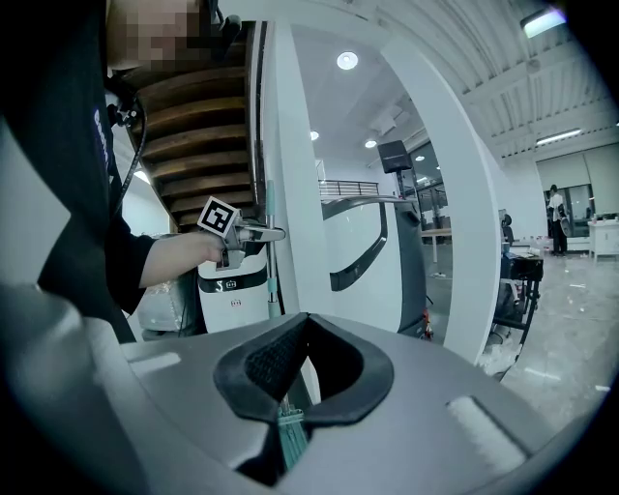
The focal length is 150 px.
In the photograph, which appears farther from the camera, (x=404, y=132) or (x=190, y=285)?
(x=404, y=132)

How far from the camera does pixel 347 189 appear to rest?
6455 mm

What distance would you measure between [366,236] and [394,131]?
6.682 meters

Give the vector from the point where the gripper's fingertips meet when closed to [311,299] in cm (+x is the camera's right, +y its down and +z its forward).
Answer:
(1.1, 9.8, 25.4)

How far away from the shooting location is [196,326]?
100.5cm

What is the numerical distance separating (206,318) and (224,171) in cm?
150.8

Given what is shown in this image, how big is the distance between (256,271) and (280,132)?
2.851ft

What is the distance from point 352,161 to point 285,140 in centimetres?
755.1

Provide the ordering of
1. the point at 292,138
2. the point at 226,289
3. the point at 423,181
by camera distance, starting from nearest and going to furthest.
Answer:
1. the point at 292,138
2. the point at 226,289
3. the point at 423,181

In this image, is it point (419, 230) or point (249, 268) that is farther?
point (249, 268)

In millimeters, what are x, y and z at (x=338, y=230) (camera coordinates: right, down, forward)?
(143, -50, 714)

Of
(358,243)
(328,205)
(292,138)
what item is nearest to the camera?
(292,138)

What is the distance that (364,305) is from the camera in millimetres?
668

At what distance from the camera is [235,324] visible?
85.4 cm

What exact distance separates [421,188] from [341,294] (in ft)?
23.197

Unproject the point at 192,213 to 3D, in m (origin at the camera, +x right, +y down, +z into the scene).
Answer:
(-1.654, -0.387, 1.720)

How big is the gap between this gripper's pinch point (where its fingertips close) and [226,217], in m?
0.243

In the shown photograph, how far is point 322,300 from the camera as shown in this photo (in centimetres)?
36.9

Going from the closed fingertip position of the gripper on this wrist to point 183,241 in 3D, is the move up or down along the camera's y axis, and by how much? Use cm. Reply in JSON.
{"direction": "up", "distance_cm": 5.2}

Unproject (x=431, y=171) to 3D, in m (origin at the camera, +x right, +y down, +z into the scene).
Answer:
(4.975, -2.824, 4.617)

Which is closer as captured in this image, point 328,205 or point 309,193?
point 309,193

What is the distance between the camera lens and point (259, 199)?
1.953 m

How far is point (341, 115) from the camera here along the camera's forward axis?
4053 mm

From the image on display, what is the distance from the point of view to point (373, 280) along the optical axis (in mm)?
676

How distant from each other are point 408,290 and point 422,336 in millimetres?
412

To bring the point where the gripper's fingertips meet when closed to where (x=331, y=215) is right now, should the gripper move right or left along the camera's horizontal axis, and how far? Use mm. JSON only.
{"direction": "right", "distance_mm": 116}

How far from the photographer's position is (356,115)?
4.045 meters
